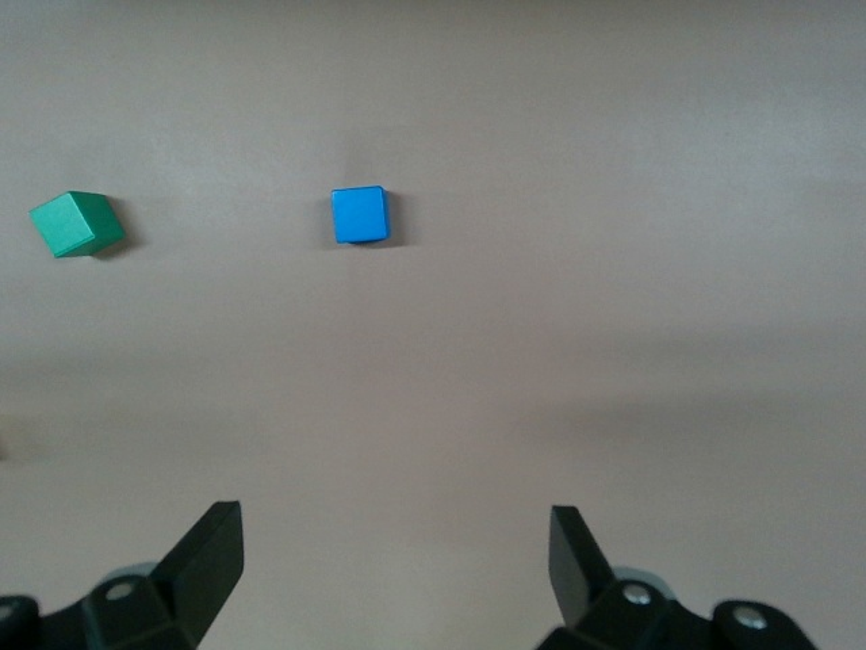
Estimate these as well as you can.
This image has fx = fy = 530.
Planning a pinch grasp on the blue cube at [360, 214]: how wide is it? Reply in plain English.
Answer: Looks like 5.4 centimetres.
